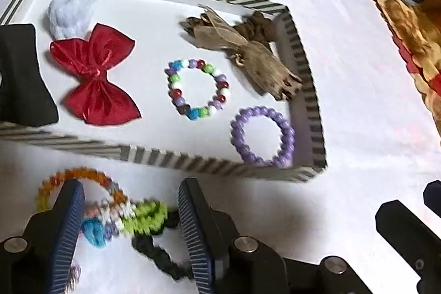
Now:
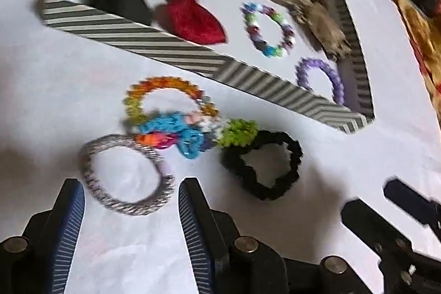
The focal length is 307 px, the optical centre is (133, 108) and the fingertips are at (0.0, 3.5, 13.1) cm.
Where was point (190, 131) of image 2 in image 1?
[91, 224]
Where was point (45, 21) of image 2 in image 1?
out of view
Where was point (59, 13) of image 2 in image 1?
out of view
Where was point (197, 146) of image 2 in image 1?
[101, 236]
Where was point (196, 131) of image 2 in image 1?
[96, 224]
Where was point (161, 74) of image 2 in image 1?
[70, 166]
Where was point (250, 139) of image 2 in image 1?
[155, 224]
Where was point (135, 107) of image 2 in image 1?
[45, 203]
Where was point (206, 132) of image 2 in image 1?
[107, 223]
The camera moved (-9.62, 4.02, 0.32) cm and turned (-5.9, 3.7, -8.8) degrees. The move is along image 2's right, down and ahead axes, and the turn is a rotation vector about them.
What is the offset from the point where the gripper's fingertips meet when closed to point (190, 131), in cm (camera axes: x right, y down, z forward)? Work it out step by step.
Match in image 1: (91, 224)
Lens distortion: small
With the camera's turn undone = (91, 224) rotated by (5.9, -3.7, 8.8) degrees = (58, 181)
Shift in x = 58 - 190 = -132 px
Pixels from centre = 58 - 133 = -75 px
Depth = (focal length * move right - pixels from centre * move ahead) / shift = (307 * (-9.62) - (-75) * 0.32) / (-132) = (-2953.34 - (-24)) / (-132) = -2929.34 / (-132) = 22.2 cm
Right of the camera = (x - centre x) * depth / focal length = (190 - 133) * 22.2 / 307 = 4.1 cm
Down from the camera = (y - centre y) * depth / focal length = (131 - 108) * 22.2 / 307 = 1.7 cm
From the fingertips = (right, down, depth) - fingertips = (4.1, 1.7, 22.2) - (0.0, 3.5, 13.1) = (4.1, -1.8, 9.1) cm
Between the fingers? no
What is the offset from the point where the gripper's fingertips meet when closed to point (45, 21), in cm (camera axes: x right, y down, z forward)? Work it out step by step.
Match in image 1: out of view, so can't triangulate
Depth ~ 23.7 cm
Right of the camera ~ -7.2 cm
Down from the camera ~ -7.1 cm
From the fingertips = (right, down, depth) - fingertips = (-7.2, -7.1, 23.7) - (0.0, 3.5, 13.1) = (-7.2, -10.6, 10.6) cm
Between the fingers? no
